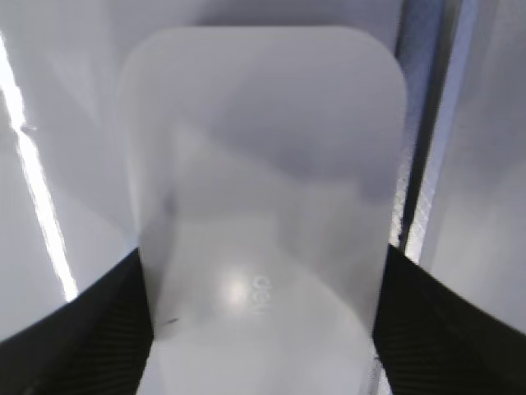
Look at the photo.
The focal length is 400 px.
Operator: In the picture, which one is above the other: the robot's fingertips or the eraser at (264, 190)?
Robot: the eraser at (264, 190)
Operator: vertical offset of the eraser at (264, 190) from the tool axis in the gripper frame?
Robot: 0.034 meters up
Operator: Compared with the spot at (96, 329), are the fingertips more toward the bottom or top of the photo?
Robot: top
